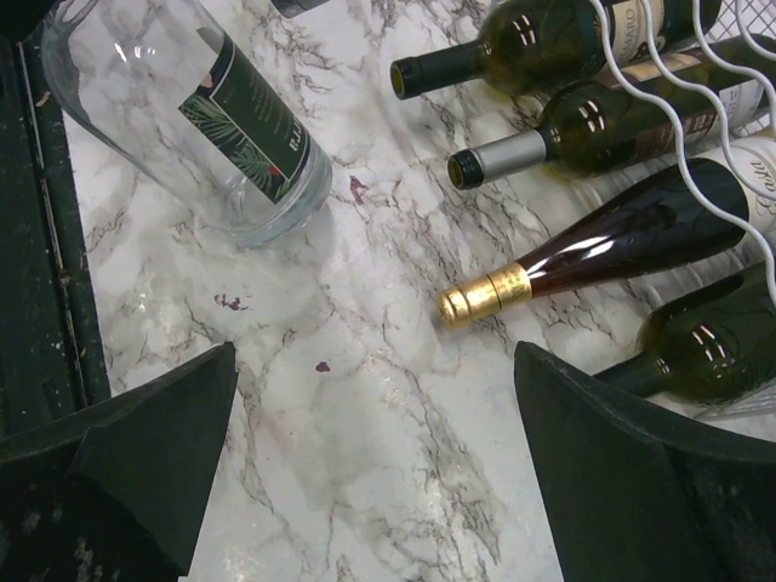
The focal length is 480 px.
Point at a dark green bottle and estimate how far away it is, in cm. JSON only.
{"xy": [707, 344], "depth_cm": 29.6}
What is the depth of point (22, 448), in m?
0.08
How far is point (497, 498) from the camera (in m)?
0.32
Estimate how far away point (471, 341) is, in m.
0.35
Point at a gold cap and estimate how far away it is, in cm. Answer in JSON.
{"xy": [480, 297], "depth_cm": 32.5}
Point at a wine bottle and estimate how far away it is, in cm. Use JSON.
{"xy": [535, 45], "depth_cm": 36.8}
